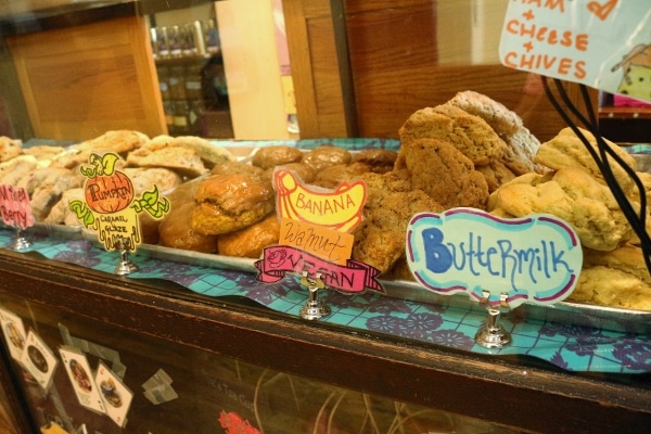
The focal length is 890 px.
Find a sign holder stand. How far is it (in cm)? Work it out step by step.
Pixel: (314, 298)
Opposite edges: (306, 271), (315, 318)
Apparent span = sqrt((315 - 306)**2 + (318 - 271)**2) = 48 px
True span ~ 4.3 cm
Distance = focal length * true span / apparent span = 890 * 4.3 / 48 = 79.7 cm
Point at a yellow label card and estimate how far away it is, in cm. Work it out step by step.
Pixel: (317, 241)
Opposite edges: (280, 228), (350, 251)
Apparent span = sqrt((350 - 280)**2 + (251 - 228)**2) = 74 px
True span ~ 6.5 cm
Distance = focal length * true span / apparent span = 890 * 6.5 / 74 = 78.2 cm
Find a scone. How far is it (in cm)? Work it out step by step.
Pixel: (570, 206)
Opposite edges: (500, 187), (632, 229)
Apparent span = sqrt((632 - 500)**2 + (229 - 187)**2) = 139 px
True span ~ 10.9 cm
Distance = focal length * true span / apparent span = 890 * 10.9 / 139 = 69.8 cm
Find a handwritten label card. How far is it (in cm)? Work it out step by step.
Pixel: (494, 256)
Opposite edges: (407, 245), (581, 265)
Apparent span = sqrt((581 - 407)**2 + (265 - 245)**2) = 175 px
True span ~ 13.6 cm
Distance = focal length * true span / apparent span = 890 * 13.6 / 175 = 69.2 cm
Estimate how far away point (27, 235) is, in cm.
109.1
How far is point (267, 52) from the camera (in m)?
1.095
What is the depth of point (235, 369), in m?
0.939
